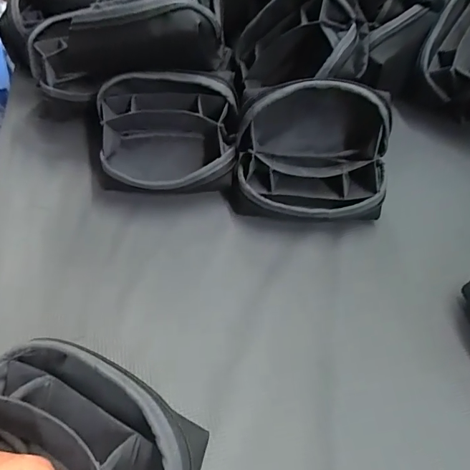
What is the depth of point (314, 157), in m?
0.403
